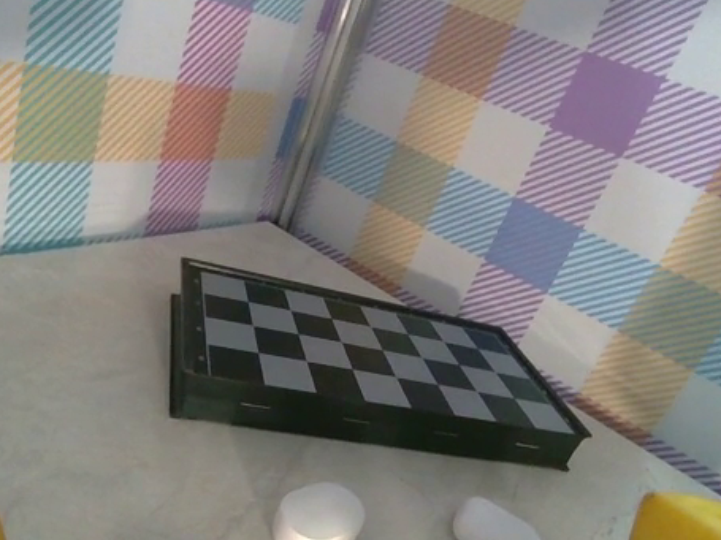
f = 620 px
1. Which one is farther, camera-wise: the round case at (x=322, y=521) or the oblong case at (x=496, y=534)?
The oblong case.
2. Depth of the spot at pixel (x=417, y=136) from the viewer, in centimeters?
About 82.7 centimetres.
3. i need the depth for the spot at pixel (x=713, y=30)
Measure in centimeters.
About 65.8 centimetres.
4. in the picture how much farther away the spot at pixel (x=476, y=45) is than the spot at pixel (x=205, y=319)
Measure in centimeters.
About 28.5 centimetres.
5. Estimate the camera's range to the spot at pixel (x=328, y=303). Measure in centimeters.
About 59.8 centimetres.
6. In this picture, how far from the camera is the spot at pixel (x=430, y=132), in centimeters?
About 81.9 centimetres.
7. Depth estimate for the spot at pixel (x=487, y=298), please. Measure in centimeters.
About 81.0 centimetres.
